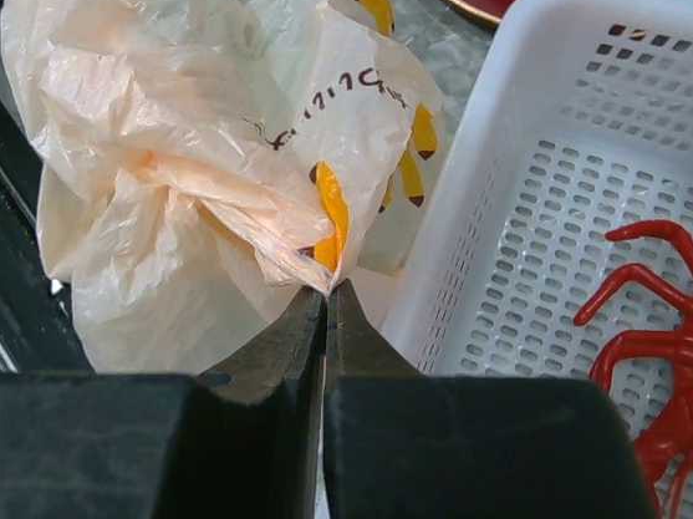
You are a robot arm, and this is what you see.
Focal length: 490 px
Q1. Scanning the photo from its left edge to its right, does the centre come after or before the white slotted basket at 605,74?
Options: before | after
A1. before

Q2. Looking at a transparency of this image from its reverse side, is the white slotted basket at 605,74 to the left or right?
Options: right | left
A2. left

